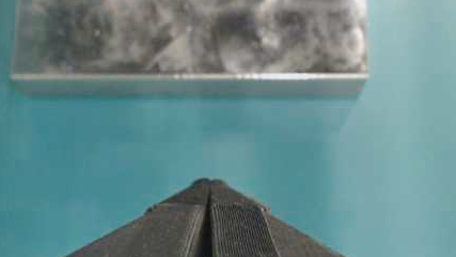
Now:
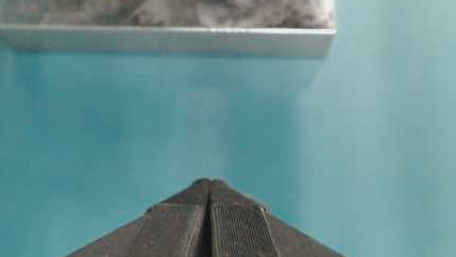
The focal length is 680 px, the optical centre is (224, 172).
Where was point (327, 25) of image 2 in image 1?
[360, 68]
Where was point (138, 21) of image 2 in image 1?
[159, 69]
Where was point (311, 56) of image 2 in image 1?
[343, 98]
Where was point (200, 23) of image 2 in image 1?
[225, 69]
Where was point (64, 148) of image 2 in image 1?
[84, 202]
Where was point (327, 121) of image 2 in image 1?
[361, 169]
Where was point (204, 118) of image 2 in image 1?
[230, 167]
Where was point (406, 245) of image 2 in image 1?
out of view
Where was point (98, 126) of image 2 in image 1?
[120, 178]
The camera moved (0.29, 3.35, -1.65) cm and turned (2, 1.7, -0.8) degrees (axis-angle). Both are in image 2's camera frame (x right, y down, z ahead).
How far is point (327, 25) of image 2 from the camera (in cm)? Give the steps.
Same point in image 1: (360, 68)
Lens distortion: small
Corrected for the turn = (360, 68) rotated by (-2, -1.7, 0.8) degrees = (340, 94)
Parallax in y = 94 - 25 = 69 px
Pixels from centre = 94 - 172 = -78 px
Depth = (focal length · move down - pixels from centre · move ahead) / parallax = (680 · 3.35 - (-78) · (-1.65)) / 69 = (2278 - 128.7) / 69 = 2149.3 / 69 = 31.1 cm
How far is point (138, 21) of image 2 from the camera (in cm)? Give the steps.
Same point in image 1: (159, 69)
Lens distortion: small
Corrected for the turn = (159, 69) rotated by (-2, -1.7, 0.8) degrees = (140, 92)
Parallax in y = 92 - 21 = 71 px
Pixels from centre = 92 - 172 = -80 px
Depth = (focal length · move down - pixels from centre · move ahead) / parallax = (680 · 3.35 - (-80) · (-1.65)) / 71 = (2278 - 132) / 71 = 2146 / 71 = 30.2 cm
